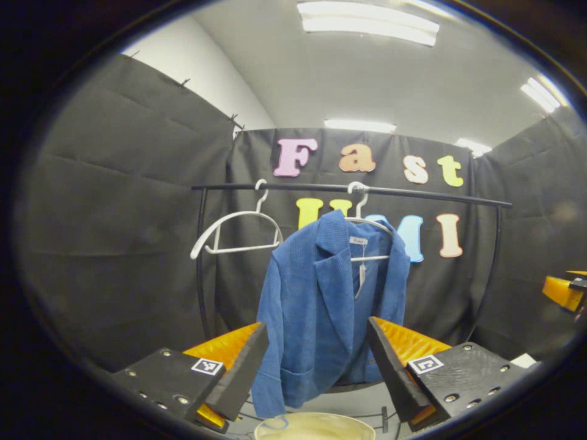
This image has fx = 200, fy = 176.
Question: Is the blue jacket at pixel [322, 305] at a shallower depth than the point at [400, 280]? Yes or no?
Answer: yes

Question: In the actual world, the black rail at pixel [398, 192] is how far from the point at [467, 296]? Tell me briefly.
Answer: Best guess: 1142 mm.

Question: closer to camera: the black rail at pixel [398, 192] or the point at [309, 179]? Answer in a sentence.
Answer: The black rail at pixel [398, 192] is nearer.

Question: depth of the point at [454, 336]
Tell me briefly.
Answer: Looks like 740 mm.

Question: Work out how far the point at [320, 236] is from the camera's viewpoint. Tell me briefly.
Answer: 346 mm or so.

